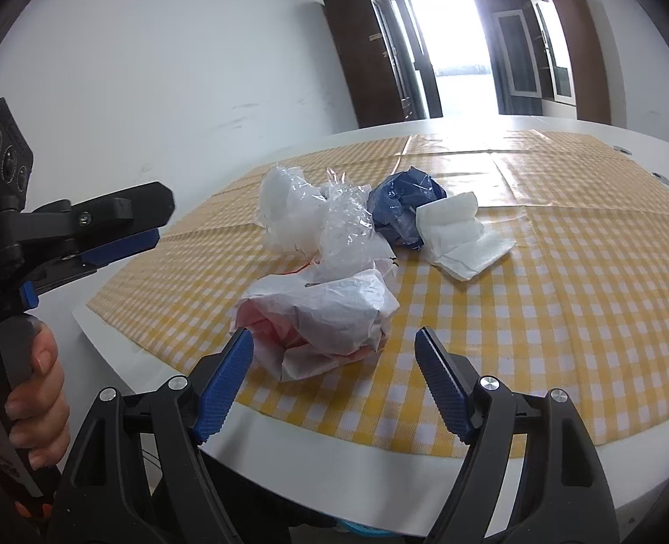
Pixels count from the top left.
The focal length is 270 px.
Question: Looking at this photo, what's the depth of the crumpled blue bag? If it isn't there, say 'N/A'.
Answer: 0.240 m

Question: What distance is the white table located at column 318, row 444 from the camera at? If it isn't there, say 'N/A'.
Answer: 0.131 m

Question: From the camera's point of view, which is nearer: the point at column 162, row 304 or the folded white napkin? If it isn't there, say 'N/A'.
Answer: The folded white napkin

Question: Depth to the white plastic bag located at column 288, row 215, please. If it isn't there, say 'N/A'.
Answer: 0.252 m

Question: Looking at this photo, what's the depth of the point at column 406, row 398?
Answer: 0.140 m

